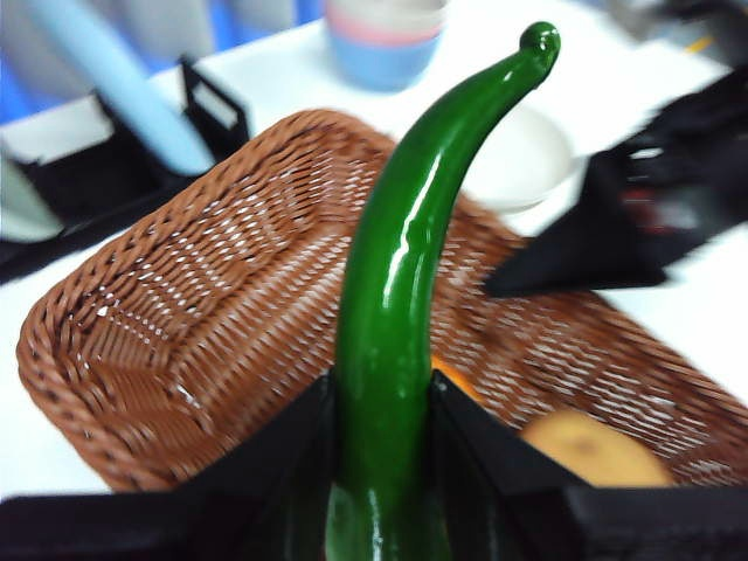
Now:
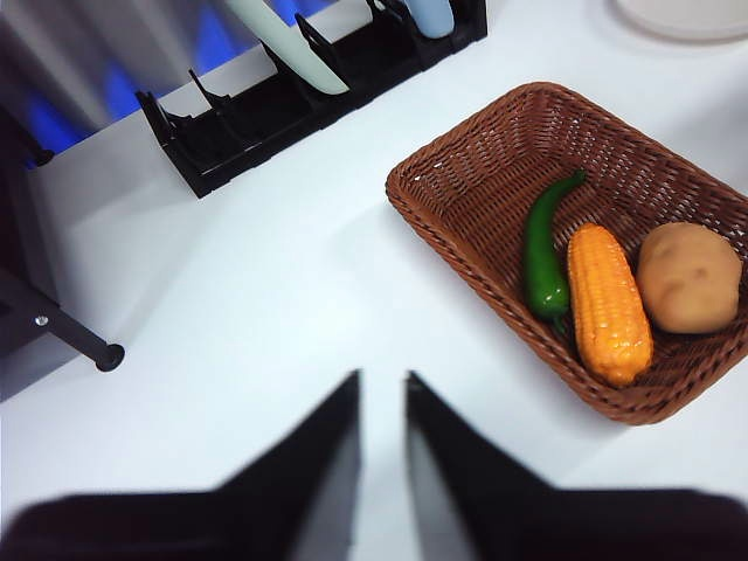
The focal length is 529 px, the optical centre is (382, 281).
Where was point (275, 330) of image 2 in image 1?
out of view
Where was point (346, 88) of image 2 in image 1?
[53, 232]
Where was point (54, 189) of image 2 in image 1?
out of view
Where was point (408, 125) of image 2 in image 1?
hidden
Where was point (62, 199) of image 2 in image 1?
out of view
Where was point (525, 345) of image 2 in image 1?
out of view
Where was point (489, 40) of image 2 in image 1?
hidden
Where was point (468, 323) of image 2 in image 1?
out of view
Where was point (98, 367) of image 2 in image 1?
out of view
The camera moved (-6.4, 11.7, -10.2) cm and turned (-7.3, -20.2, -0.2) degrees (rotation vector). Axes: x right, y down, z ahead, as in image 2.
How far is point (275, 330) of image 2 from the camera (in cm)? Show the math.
Match in image 1: out of view, so can't triangulate
Depth by eye ≈ 49.4 cm
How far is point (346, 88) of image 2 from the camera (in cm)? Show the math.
Match in image 1: (53, 232)
Lens distortion: small
Corrected for the turn = (53, 232) rotated by (7.3, 20.2, 0.2) degrees = (270, 173)
Disparity in y = 173 - 88 = 85 px
Pixels from centre = 173 - 281 = -108 px
Depth = (focal length · move down - pixels from centre · move ahead) / disparity = (529 · 11.7 - (-108) · (-10.2)) / 85 = (6189.3 - 1101.6) / 85 = 5087.7 / 85 = 59.9 cm
